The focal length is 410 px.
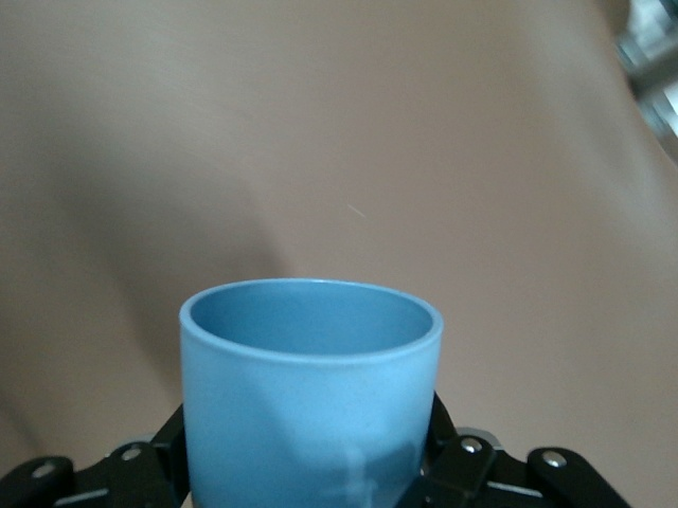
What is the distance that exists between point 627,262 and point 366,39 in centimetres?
27.3

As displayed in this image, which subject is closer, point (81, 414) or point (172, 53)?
point (81, 414)

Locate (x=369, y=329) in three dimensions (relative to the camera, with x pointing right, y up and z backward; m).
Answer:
(0.010, -0.027, -0.150)

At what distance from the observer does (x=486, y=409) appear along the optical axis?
287 mm

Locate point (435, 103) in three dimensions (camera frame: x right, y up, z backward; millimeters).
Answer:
(72, 116, -311)

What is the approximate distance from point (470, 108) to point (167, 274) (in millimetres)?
252

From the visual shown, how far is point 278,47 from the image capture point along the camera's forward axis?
287mm

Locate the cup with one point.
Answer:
(310, 393)

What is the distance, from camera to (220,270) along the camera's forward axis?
26.5 cm

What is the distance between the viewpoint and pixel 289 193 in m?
0.28

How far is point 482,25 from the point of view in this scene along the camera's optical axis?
0.33 metres

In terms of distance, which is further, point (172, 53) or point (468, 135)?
point (468, 135)

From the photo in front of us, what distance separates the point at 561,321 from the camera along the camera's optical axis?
1.019 ft

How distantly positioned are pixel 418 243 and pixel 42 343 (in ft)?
0.80

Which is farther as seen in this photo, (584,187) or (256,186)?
(584,187)

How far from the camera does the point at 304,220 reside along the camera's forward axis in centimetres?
28.1

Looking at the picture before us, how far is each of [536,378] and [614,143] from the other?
0.693ft

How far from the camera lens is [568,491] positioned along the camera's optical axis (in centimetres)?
9.1
